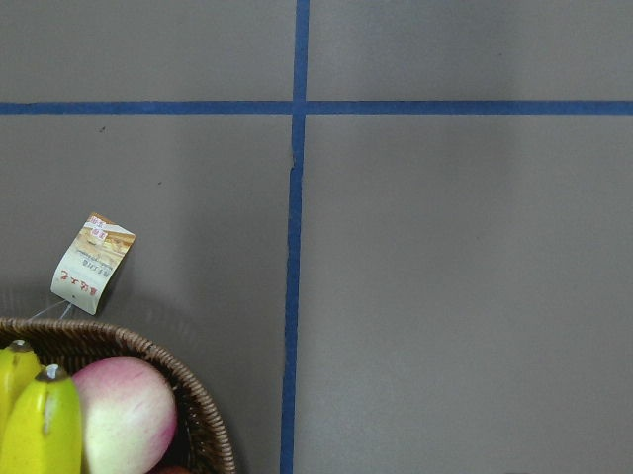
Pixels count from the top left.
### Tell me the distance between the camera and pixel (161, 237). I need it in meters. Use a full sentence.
Measured from the camera, pixel (161, 237) is 0.363 m away.

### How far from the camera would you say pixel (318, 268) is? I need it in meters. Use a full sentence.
From the look of it, pixel (318, 268) is 0.349 m from the camera.

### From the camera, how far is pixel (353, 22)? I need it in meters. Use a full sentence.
In camera coordinates, pixel (353, 22) has a depth of 0.346 m.

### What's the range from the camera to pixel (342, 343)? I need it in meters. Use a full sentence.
Pixel (342, 343) is at a depth of 0.347 m.

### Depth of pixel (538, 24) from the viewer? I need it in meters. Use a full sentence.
Pixel (538, 24) lies at roughly 0.330 m from the camera.

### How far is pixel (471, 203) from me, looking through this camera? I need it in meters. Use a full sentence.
The distance between the lens and pixel (471, 203) is 0.336 m.

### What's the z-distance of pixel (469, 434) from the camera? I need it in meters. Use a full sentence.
The photo places pixel (469, 434) at a depth of 0.337 m.

